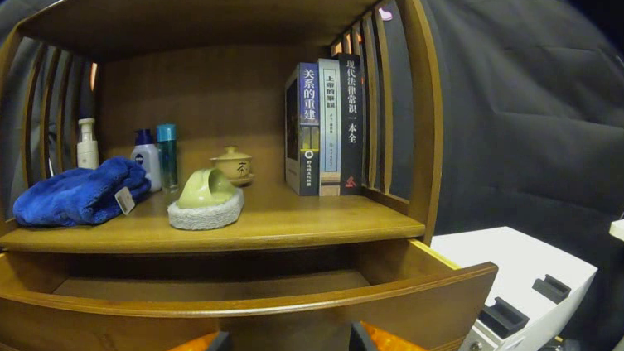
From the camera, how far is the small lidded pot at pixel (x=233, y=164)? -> Depth: 19.5 inches.
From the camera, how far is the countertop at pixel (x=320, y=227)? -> Depth: 10.7 inches.
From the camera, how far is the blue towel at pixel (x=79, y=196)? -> Depth: 9.2 inches.
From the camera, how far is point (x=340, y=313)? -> Depth: 5.0 inches.
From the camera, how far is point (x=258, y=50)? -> Depth: 22.4 inches.
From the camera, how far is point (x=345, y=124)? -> Depth: 17.0 inches.
